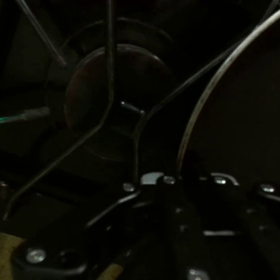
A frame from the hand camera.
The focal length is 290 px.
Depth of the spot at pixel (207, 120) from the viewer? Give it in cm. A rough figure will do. That's 17 centimeters.
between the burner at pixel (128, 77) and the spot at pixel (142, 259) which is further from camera The burner at pixel (128, 77) lies farther out.
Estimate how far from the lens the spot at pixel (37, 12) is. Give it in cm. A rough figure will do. The spot at pixel (37, 12) sits about 20 centimeters away.
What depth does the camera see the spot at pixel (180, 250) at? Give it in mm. Depth: 77 millimeters.
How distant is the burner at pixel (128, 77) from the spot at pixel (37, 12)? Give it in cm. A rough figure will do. Straight line: 8 centimeters.
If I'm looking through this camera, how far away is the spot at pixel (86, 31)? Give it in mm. 212 millimeters or so.
